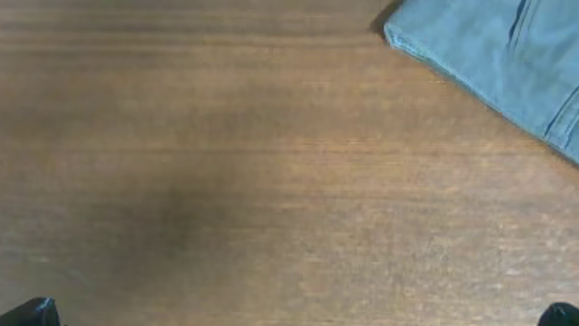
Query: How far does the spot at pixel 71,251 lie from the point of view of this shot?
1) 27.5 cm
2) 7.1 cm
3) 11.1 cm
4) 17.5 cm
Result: 1
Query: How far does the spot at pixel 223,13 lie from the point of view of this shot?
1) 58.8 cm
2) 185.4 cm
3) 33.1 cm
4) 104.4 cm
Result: 3
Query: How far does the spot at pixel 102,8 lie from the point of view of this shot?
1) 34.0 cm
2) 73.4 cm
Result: 1
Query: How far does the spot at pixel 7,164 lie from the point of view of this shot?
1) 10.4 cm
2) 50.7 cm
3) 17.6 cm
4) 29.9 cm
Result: 4
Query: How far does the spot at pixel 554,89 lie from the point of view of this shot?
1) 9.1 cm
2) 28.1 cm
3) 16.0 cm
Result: 2
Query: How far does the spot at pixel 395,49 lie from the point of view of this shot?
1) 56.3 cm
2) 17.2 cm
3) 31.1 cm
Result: 3
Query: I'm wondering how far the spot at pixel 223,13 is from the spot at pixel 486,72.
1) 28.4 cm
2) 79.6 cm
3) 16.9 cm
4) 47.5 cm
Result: 3
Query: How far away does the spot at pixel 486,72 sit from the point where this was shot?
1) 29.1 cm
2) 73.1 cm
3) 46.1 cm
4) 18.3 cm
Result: 1
